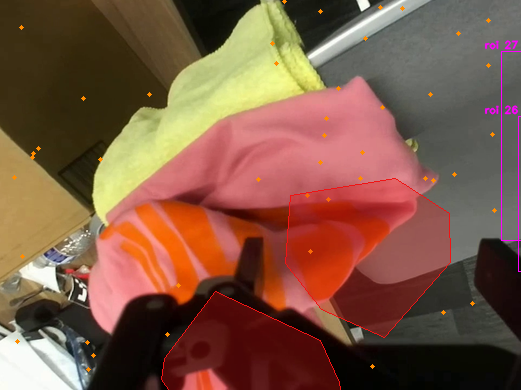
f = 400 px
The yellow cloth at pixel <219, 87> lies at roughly 8.2 inches from the camera.
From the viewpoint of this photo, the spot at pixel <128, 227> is 7.5 inches away.
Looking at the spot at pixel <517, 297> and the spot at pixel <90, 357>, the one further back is the spot at pixel <90, 357>.
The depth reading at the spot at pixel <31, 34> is 16.3 inches.
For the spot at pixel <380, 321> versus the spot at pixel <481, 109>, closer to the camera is the spot at pixel <481, 109>.
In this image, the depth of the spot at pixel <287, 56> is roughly 7.4 inches.
